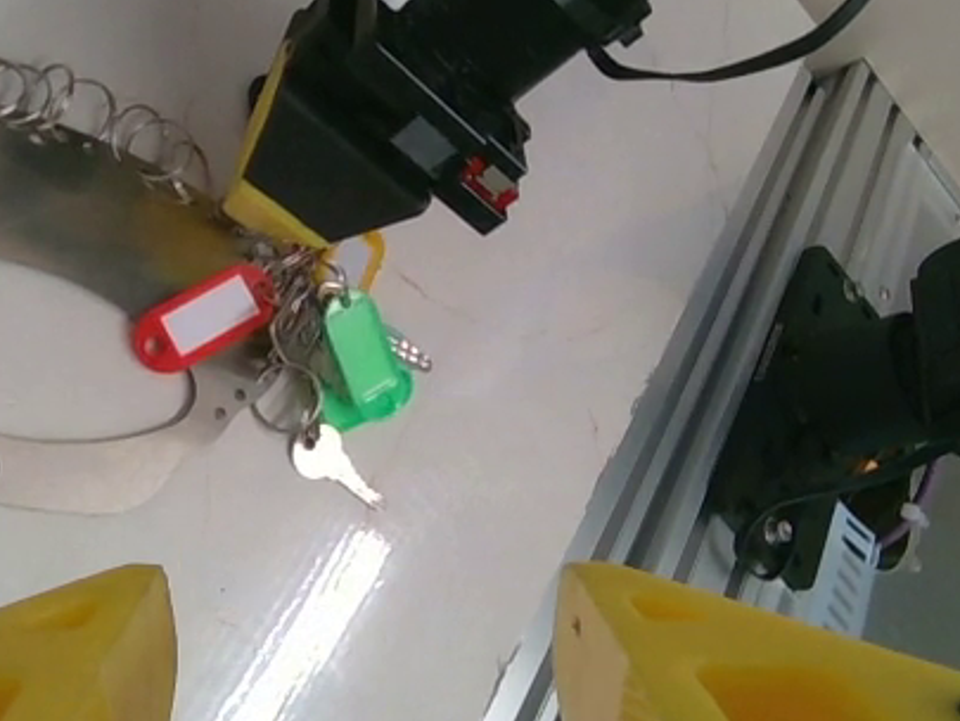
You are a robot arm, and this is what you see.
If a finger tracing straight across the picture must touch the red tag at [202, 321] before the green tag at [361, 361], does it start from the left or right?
Left.
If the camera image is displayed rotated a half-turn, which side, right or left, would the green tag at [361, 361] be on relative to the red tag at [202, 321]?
Left.
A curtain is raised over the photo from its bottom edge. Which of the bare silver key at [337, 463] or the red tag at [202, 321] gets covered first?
The bare silver key.
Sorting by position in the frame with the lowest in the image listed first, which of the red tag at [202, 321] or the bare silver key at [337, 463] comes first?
The bare silver key.
